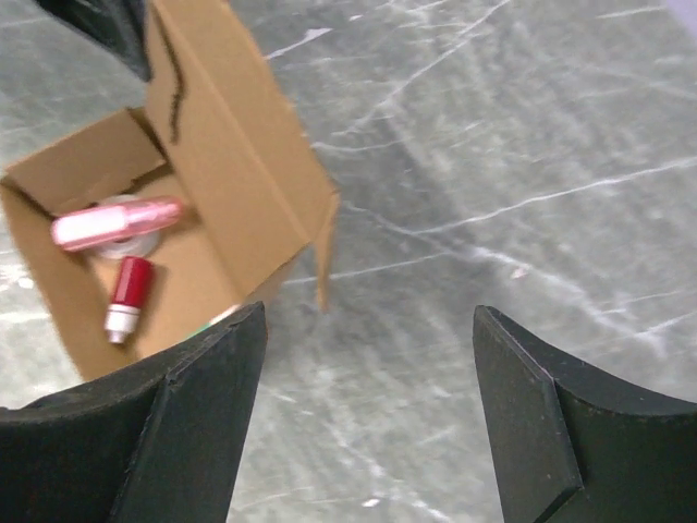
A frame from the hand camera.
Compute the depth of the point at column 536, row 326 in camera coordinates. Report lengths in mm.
330 millimetres
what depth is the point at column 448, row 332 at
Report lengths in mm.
333 millimetres
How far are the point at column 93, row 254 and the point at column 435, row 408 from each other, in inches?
10.7 inches
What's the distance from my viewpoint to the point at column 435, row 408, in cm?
32.1 centimetres
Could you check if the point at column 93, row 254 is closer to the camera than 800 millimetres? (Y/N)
Y
